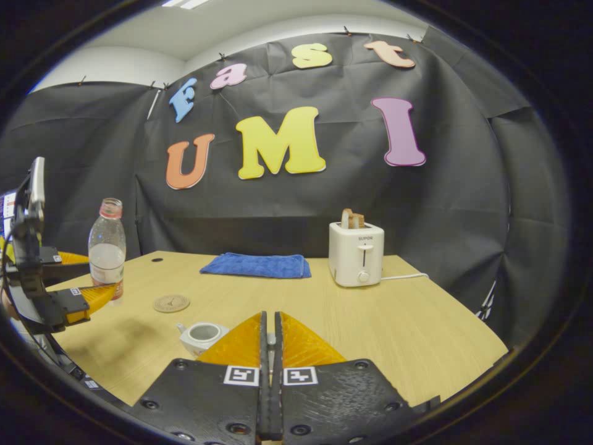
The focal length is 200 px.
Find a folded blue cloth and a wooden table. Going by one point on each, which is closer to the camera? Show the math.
Folded blue cloth: pixel (257, 264), depth ≈ 63.8 cm
Wooden table: pixel (371, 321), depth ≈ 29.5 cm
Comparison: 29.5 < 63.8
Answer: wooden table
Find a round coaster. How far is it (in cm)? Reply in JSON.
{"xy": [172, 303], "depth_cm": 38.9}
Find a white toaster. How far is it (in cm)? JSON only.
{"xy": [356, 253], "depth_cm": 43.5}
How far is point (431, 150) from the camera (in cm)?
45.6
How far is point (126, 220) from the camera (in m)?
0.973
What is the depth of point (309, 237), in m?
0.709
